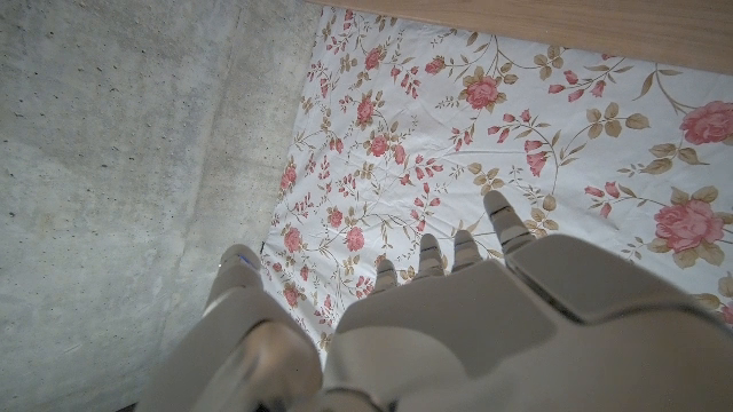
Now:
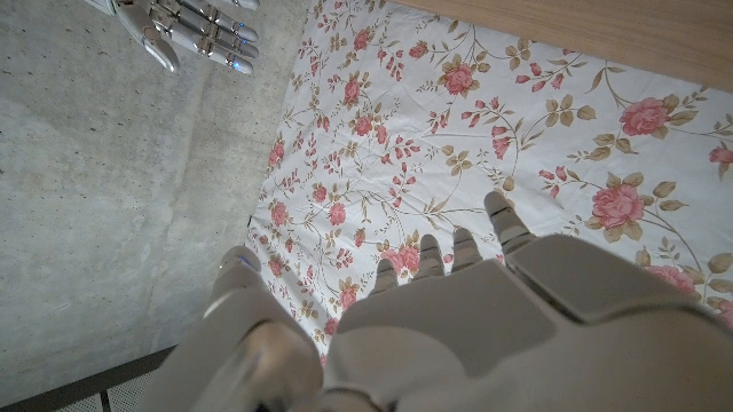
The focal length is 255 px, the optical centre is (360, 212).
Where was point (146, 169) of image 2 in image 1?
[157, 202]
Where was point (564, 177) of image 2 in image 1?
[616, 194]
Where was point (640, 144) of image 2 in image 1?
[710, 154]
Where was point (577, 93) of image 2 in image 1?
[624, 100]
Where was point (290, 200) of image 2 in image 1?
[304, 226]
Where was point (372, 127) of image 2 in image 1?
[389, 147]
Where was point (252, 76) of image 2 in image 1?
[262, 101]
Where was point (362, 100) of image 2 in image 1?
[376, 119]
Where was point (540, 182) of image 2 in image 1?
[586, 200]
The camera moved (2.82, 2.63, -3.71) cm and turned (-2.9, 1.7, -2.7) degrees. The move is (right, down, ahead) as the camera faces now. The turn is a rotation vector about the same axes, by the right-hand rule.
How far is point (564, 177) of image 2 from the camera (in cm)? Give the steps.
Match in image 1: (616, 194)
Lens distortion: small
With the camera's turn undone = (616, 194) rotated by (2.9, -1.7, 2.7) degrees = (603, 193)
Shift in x = 603 − 564 = 39 px
Pixels from centre = 603 − 360 = 243 px
Depth = (focal length × move right − pixels from centre × move ahead) ÷ shift = (255 × 2.82 − 243 × (-3.71)) ÷ 39 = (719.1 − (-901.53)) ÷ 39 = 1620.63 ÷ 39 = 41.6 cm
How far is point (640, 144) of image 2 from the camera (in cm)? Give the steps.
Match in image 1: (710, 154)
Lens distortion: small
With the camera's turn undone = (710, 154) rotated by (2.9, -1.7, 2.7) degrees = (695, 159)
Shift in x = 695 − 640 = 55 px
Pixels from centre = 695 − 360 = 335 px
Depth = (focal length × move right − pixels from centre × move ahead) ÷ shift = (255 × 2.82 − 335 × (-3.71)) ÷ 55 = (719.1 − (-1242.85)) ÷ 55 = 1961.95 ÷ 55 = 35.7 cm
